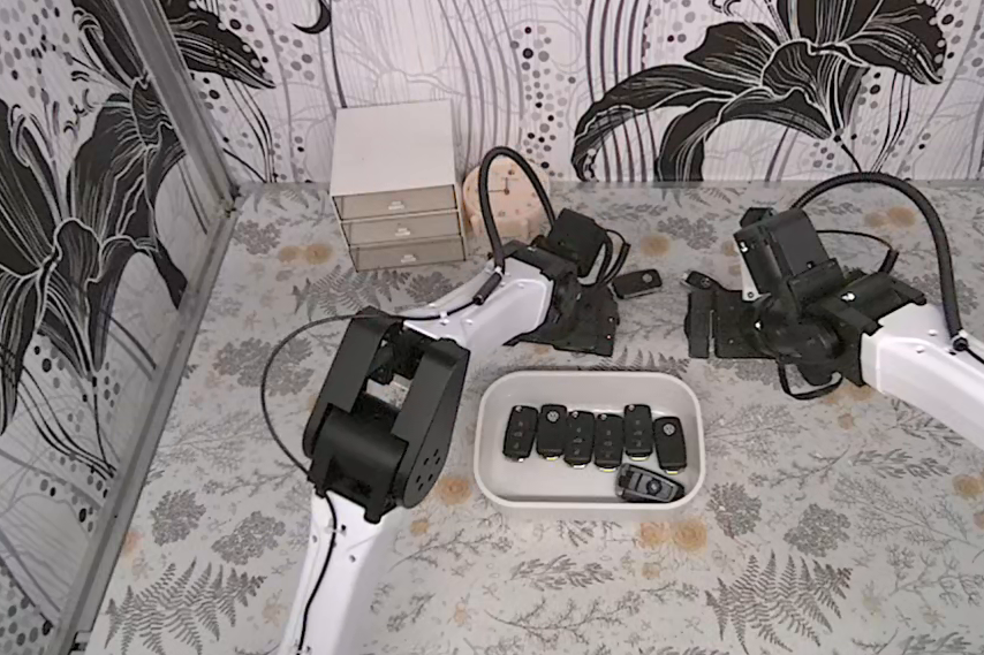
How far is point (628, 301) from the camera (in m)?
1.107
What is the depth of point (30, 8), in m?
0.838
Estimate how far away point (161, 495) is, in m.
0.935
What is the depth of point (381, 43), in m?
1.089
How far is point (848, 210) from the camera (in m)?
1.203
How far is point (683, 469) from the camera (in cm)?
94.3
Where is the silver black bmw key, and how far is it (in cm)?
(634, 480), 92.6 cm
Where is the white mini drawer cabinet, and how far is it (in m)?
(392, 165), 1.053 m
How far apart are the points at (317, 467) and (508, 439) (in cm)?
36.7
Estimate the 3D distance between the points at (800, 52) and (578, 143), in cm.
33.0
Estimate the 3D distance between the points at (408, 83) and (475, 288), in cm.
52.5
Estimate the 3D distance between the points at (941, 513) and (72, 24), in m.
1.083
